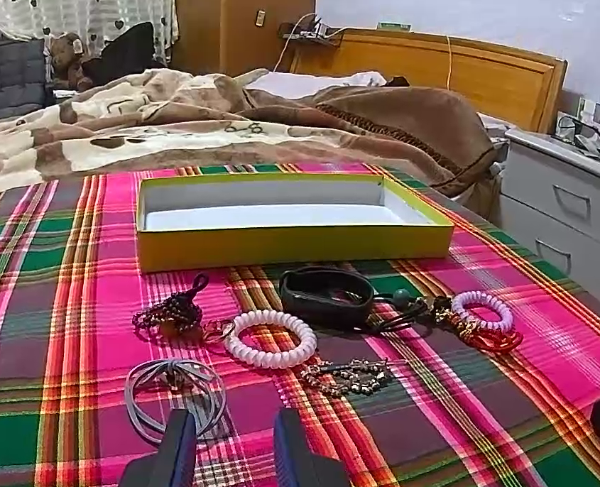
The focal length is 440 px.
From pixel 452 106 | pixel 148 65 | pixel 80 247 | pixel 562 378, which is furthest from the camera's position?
pixel 148 65

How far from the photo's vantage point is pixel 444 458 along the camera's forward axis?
188 millimetres

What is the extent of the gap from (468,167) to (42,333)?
97.8cm

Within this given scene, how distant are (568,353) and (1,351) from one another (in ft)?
1.31

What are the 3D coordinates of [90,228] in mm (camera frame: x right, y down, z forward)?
(-202, -19, 391)

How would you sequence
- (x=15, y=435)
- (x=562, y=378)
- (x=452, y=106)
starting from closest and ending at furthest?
(x=15, y=435) → (x=562, y=378) → (x=452, y=106)

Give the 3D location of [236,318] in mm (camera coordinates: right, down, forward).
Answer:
(-40, 47, 268)

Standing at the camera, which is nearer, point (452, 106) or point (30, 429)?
point (30, 429)

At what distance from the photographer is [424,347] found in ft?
0.90

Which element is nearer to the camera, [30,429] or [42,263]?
[30,429]

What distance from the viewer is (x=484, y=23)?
1.42m

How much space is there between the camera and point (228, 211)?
45.0cm

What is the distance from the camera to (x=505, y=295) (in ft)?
1.17

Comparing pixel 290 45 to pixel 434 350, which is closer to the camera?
pixel 434 350

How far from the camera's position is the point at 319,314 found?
28.1cm

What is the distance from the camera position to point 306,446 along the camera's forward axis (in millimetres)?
97

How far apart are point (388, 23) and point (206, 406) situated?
2.01 m

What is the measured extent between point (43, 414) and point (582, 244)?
106.7 centimetres

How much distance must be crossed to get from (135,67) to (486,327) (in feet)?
8.79

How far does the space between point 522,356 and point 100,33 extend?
2.89 m

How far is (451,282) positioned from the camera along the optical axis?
364 mm

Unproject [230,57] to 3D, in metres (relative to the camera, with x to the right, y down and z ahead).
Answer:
(-0.328, -0.978, 2.106)

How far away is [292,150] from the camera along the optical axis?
98.2 centimetres
